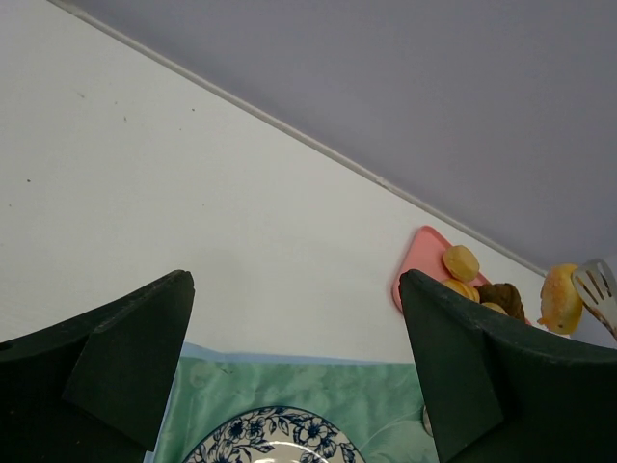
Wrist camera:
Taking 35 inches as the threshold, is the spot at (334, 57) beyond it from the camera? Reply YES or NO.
NO
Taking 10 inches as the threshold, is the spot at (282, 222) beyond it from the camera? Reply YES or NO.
YES
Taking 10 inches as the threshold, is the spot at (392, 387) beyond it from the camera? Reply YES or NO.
YES
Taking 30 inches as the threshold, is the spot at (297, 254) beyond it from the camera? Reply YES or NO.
NO
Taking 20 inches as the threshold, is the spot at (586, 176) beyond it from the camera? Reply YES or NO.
YES
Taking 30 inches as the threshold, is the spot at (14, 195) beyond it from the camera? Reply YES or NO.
NO
